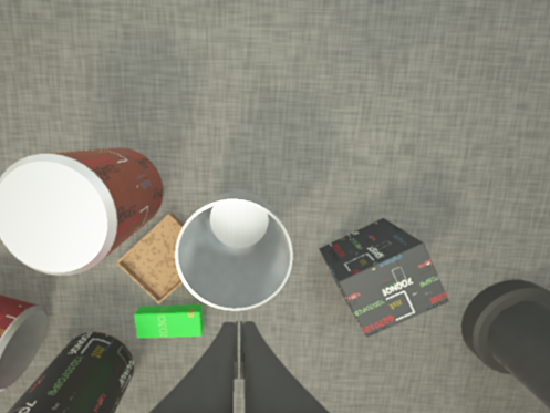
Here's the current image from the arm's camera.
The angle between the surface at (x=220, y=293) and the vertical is 3°.
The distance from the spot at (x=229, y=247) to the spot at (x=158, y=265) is 72 mm.
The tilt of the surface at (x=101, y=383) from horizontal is 90°.
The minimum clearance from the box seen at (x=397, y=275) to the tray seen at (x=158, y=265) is 100 mm.
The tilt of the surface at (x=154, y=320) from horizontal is 1°.
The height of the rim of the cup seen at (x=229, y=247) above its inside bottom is 90 mm.
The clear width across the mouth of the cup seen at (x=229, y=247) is 71 mm.
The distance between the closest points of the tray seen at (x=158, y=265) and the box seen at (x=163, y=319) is 7 mm.
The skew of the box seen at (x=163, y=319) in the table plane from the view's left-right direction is 2°.
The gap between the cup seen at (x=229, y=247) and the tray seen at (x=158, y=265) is 14 mm.
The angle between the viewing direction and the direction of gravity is 13°.
